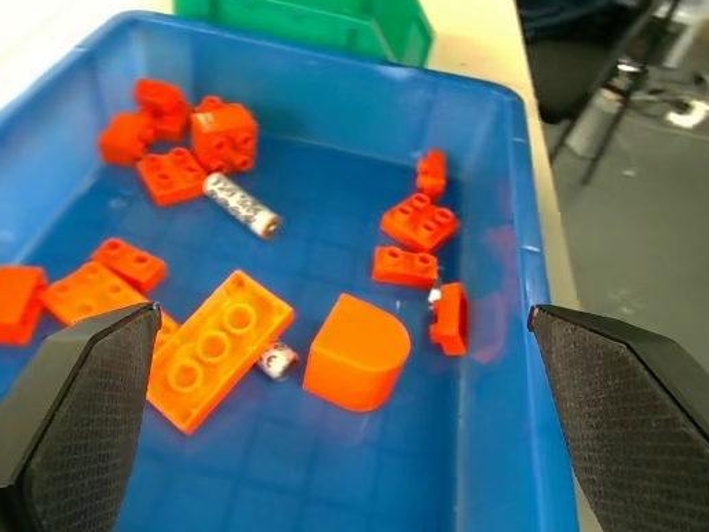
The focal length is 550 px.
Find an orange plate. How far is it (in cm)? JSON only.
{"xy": [220, 341], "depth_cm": 21.0}
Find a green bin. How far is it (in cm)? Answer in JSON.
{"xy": [355, 22], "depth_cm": 30.4}
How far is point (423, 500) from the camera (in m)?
0.20
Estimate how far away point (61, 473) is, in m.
0.06
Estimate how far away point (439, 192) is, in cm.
30.4
